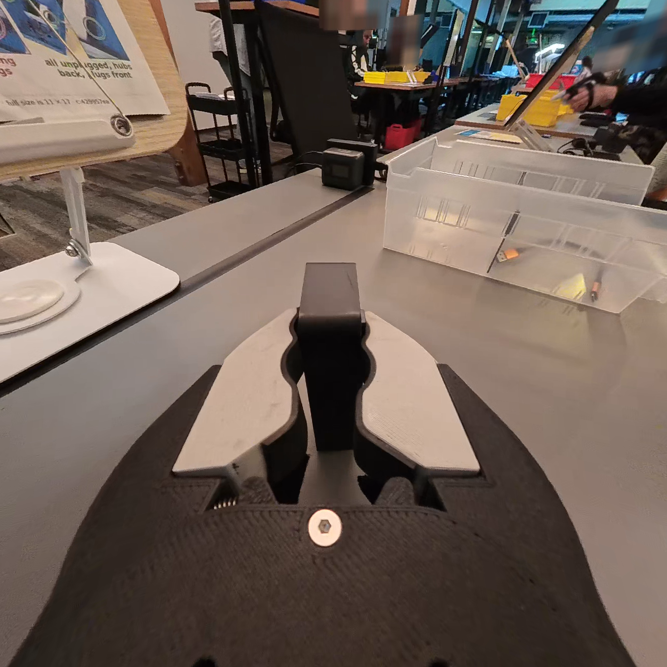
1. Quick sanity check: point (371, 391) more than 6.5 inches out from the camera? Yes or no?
no
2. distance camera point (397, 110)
3.977 meters, roughly.
